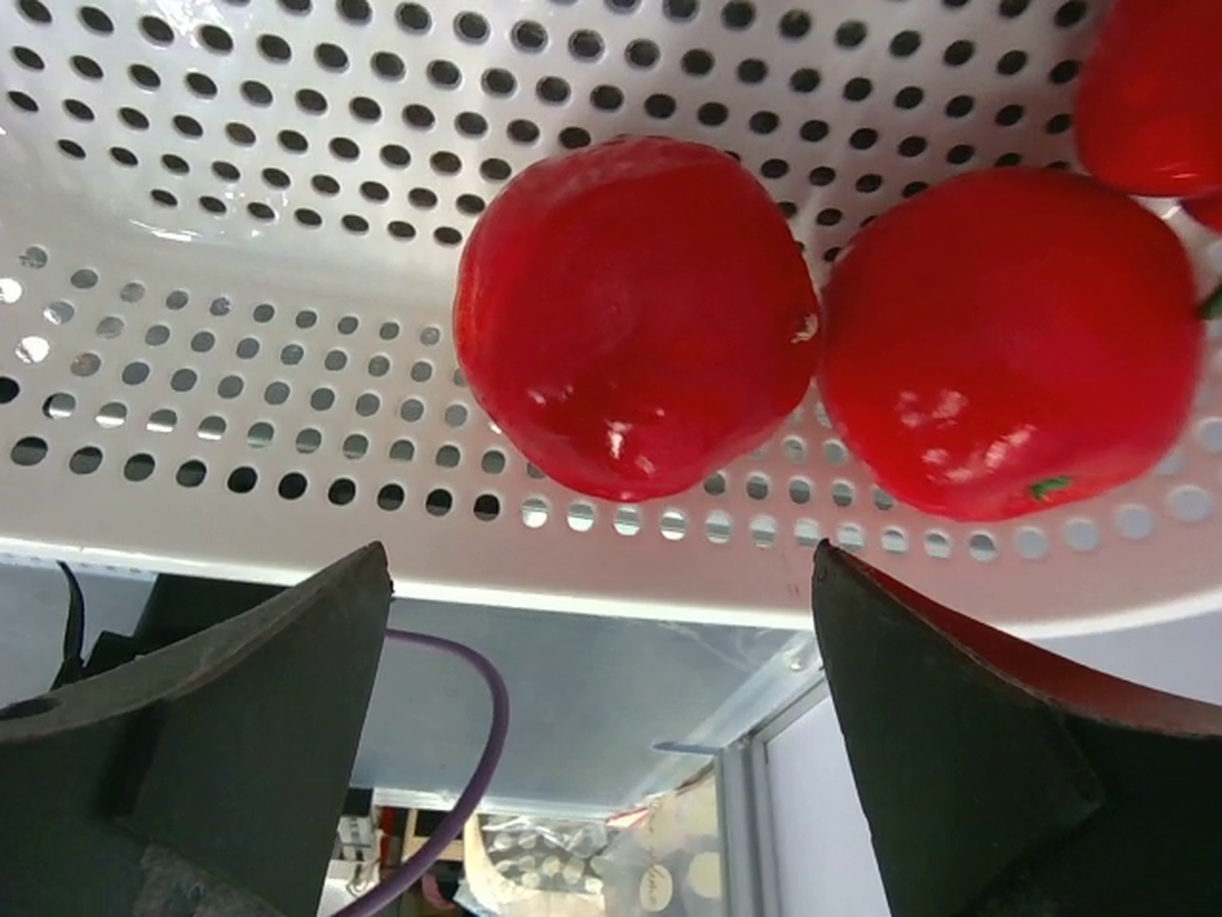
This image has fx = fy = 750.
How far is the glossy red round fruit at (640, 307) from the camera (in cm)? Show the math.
Actual size ≈ 6.8 cm
Opposite edges: (482, 406), (782, 220)
Size in the image = √((782 - 482)² + (406 - 220)²) = 353 px
Depth = focal length × actual size / size in the image = 750 × 6.8 / 353 = 14.4 cm
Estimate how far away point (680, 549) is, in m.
0.185
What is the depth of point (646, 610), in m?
0.180
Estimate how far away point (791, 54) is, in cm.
15.6
